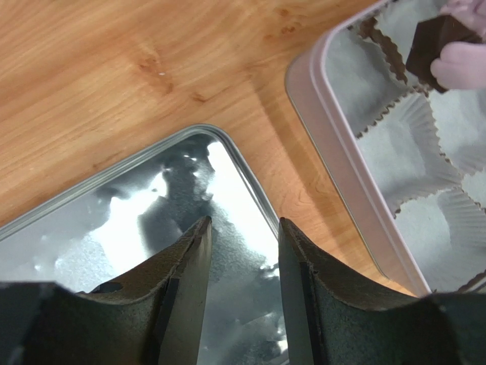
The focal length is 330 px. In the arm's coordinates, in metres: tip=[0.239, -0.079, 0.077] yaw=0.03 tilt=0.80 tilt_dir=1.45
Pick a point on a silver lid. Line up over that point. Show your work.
Silver lid: pixel (109, 228)
Spot straight below the gripper: (229, 205)
Gap right in the image ≈ -0.076 m
Gap up in the image ≈ -0.014 m
Image right, in the arm's axes = (cos(yaw), sin(yaw)) = (cos(0.03), sin(0.03)) = (1.000, 0.030)
Image up, in the arm's axes = (-sin(yaw), cos(yaw)) = (-0.030, 1.000)
Move = gap right * image right + gap up * image up = -0.076 * (1.000, 0.030) + (-0.014) * (-0.030, 1.000) = (-0.076, -0.016) m
Target = tip + move = (0.239, -0.079) + (-0.076, -0.016) = (0.163, -0.095) m
Distance to move = sqrt((-0.076)^2 + (-0.016)^2) = 0.078 m
Lined up before moving (within 0.02 m)? 0.078 >= 0.02, so no
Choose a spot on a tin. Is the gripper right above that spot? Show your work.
Tin: pixel (345, 174)
Spot straight below the gripper: (229, 205)
Gap right in the image ≈ 0.066 m
Gap up in the image ≈ 0.021 m
Image right, in the arm's axes = (cos(yaw), sin(yaw)) = (cos(0.03), sin(0.03)) = (1.000, 0.030)
Image up, in the arm's axes = (-sin(yaw), cos(yaw)) = (-0.030, 1.000)
Move = gap right * image right + gap up * image up = 0.066 * (1.000, 0.030) + 0.021 * (-0.030, 1.000) = (0.065, 0.023) m
Target = tip + move = (0.239, -0.079) + (0.065, 0.023) = (0.304, -0.056) m
Distance to move = sqrt(0.065^2 + 0.023^2) = 0.069 m
Lined up (within 0.02 m)? 0.069 >= 0.02, so no
